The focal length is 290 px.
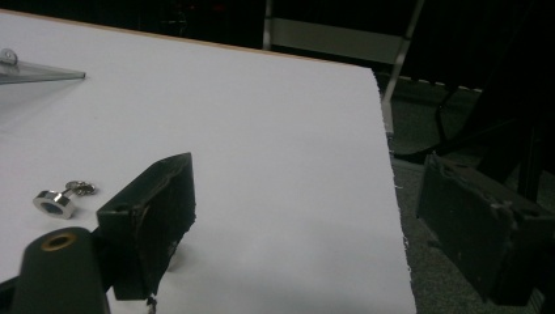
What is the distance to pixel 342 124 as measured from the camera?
10.11 inches

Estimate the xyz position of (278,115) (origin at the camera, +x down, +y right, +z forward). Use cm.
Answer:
(-3.8, 0.1, 26.3)

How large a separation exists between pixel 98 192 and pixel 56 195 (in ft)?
0.077

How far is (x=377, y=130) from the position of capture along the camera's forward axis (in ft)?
0.838

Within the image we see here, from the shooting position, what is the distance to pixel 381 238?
0.160 meters

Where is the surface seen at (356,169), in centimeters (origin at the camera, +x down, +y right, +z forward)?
(0.9, 5.8, 20.8)

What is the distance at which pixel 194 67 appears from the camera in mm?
338

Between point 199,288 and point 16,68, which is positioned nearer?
point 199,288

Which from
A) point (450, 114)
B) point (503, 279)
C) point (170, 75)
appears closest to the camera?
point (503, 279)

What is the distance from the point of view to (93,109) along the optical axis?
24.4 cm

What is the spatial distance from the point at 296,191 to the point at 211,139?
0.083 metres

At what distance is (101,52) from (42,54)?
6.0cm

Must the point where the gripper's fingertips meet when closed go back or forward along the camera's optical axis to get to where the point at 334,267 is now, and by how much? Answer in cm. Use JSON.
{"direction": "forward", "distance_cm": 3.1}

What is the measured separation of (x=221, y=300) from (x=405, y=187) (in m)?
1.077

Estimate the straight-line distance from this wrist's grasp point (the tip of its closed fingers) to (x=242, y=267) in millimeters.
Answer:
61

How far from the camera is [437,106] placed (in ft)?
5.068

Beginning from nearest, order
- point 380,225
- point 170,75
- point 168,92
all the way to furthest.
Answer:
point 380,225 → point 168,92 → point 170,75

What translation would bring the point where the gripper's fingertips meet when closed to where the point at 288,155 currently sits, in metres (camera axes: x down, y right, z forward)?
(-0.008, 0.000, 0.102)

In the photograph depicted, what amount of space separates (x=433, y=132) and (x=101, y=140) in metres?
1.423

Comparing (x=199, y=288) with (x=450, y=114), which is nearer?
(x=199, y=288)

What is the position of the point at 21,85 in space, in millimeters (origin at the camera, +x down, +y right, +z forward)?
(-66, -237, 262)

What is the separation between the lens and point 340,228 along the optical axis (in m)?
0.163

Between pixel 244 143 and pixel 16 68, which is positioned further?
pixel 16 68

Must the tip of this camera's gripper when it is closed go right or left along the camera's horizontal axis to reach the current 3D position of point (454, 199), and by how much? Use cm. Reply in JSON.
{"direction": "right", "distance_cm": 4.0}

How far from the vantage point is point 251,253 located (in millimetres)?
146

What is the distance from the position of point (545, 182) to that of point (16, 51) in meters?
1.630

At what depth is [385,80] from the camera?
1.596 m
